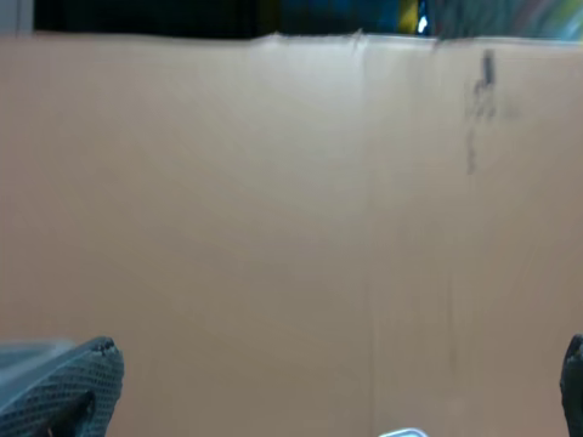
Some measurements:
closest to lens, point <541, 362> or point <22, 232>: point <541, 362>
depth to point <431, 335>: 65.8 cm
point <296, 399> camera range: 64.5 cm
